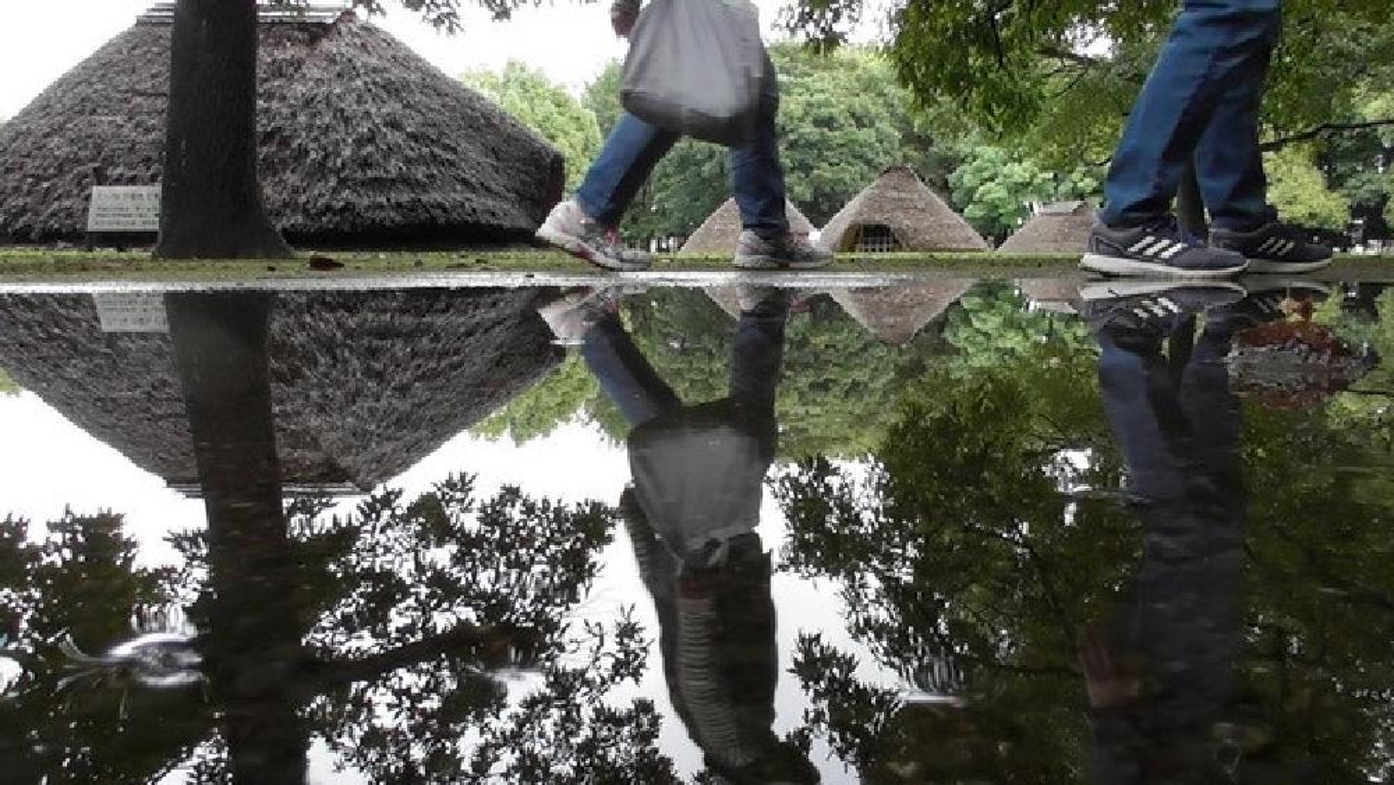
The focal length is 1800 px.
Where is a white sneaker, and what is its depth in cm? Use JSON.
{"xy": [590, 240], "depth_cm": 437.5}
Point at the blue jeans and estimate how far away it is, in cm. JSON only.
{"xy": [654, 144], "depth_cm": 420.8}
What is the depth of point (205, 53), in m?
5.626
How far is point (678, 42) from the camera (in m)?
3.844
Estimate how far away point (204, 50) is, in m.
5.626
